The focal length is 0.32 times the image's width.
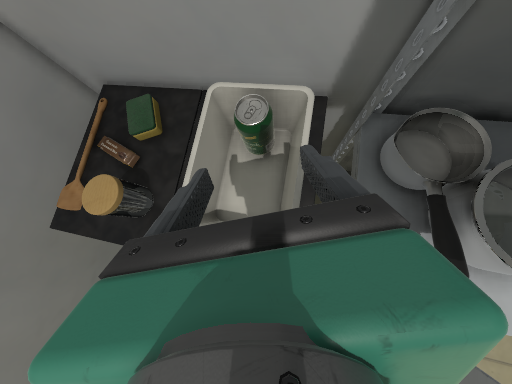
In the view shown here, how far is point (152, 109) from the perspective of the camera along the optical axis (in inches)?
16.74

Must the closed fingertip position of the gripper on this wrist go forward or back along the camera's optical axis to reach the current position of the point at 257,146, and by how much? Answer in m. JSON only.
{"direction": "forward", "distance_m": 0.159}

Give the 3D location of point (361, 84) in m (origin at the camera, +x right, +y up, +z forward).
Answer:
(0.207, 0.211, 0.359)

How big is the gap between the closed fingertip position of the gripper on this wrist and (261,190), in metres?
0.19

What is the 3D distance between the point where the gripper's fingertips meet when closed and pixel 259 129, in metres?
0.13

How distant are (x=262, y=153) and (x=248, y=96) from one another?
11.3 cm

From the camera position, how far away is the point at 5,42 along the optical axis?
378 mm

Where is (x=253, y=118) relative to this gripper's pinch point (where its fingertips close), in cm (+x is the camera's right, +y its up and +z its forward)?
(-0.3, 9.2, 10.4)

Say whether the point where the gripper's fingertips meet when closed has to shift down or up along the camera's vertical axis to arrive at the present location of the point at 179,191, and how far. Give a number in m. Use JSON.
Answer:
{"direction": "down", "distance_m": 0.024}

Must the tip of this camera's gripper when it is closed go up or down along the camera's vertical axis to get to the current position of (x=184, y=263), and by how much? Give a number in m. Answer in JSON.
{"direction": "down", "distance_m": 0.049}

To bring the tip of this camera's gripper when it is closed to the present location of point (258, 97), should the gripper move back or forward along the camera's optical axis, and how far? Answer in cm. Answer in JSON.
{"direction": "forward", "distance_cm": 11.0}

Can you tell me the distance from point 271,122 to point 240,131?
0.05 m

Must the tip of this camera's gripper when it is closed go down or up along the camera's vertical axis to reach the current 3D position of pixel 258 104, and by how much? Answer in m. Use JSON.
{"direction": "up", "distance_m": 0.116}

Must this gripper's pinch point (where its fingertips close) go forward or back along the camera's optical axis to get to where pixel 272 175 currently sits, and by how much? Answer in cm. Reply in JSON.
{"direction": "forward", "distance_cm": 19.6}

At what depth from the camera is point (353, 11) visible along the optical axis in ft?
0.81

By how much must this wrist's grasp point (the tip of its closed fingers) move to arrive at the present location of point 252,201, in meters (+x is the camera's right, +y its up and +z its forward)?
(-0.006, -0.043, 0.191)

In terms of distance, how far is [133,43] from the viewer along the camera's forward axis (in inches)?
14.23

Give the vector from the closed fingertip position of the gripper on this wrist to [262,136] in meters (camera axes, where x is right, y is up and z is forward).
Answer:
(0.013, 0.071, 0.128)

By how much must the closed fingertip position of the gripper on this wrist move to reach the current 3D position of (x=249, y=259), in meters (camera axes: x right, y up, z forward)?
(-0.001, -0.045, -0.126)

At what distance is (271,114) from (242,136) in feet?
0.21
